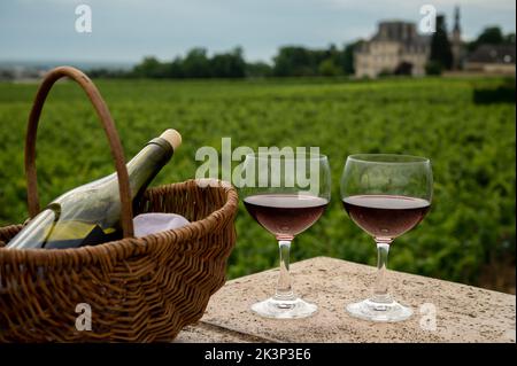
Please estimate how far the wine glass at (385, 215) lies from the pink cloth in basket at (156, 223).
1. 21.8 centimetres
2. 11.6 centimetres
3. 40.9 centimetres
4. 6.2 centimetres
1. 21.8 centimetres
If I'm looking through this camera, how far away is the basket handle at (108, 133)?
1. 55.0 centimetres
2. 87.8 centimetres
2. 87.8 centimetres
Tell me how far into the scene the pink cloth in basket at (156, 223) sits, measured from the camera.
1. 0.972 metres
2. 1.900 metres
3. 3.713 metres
1. 0.972 metres
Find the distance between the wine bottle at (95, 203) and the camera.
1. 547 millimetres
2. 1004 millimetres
2. 1004 millimetres
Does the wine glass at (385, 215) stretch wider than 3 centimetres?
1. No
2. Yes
2. Yes
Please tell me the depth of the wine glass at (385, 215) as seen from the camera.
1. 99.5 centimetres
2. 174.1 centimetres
1. 99.5 centimetres
